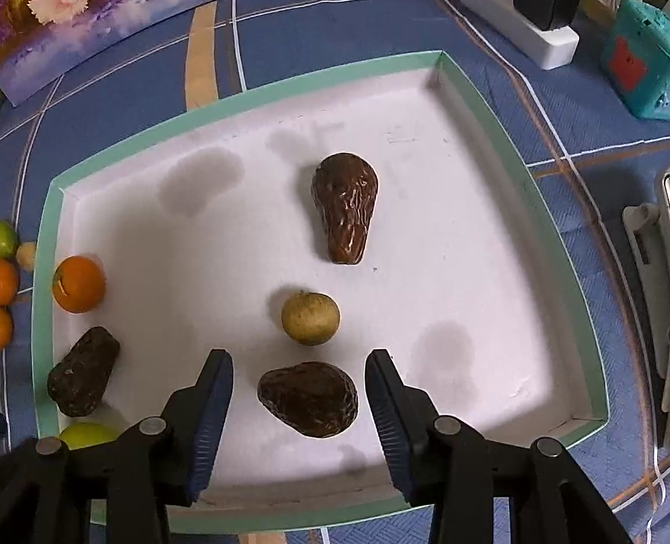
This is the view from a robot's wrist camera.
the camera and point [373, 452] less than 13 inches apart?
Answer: Yes.
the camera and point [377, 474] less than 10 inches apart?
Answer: Yes.
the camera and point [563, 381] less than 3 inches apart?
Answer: No.
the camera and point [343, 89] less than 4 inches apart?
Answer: No.
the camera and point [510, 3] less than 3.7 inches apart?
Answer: No.
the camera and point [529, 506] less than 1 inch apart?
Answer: No.
